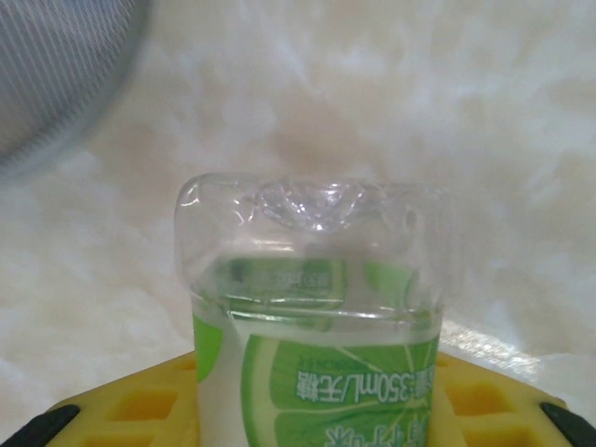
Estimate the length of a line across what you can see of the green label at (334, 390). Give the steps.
Real span ~ 3.2 cm
Edges: (241, 390), (430, 392)
Apparent span = sqrt((430 - 241)**2 + (392 - 390)**2) = 189 px
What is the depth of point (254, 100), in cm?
17.2
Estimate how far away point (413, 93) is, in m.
0.16
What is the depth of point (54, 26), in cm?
13.2
